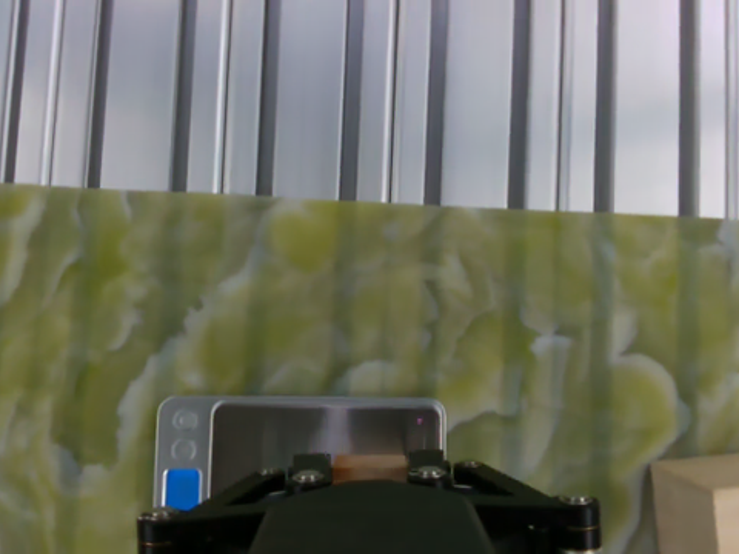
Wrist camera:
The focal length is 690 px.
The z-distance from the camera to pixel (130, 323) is 32.2 cm.
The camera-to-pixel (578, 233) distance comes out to 32.7 cm.
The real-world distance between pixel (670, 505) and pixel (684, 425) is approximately 3.9 cm.
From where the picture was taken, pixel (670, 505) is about 29.9 cm away.
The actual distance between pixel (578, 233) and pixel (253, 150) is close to 15.8 cm.
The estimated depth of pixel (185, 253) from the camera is 32.5 cm.
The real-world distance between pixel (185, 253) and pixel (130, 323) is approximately 4.1 cm.
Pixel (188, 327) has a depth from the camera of 32.2 cm.
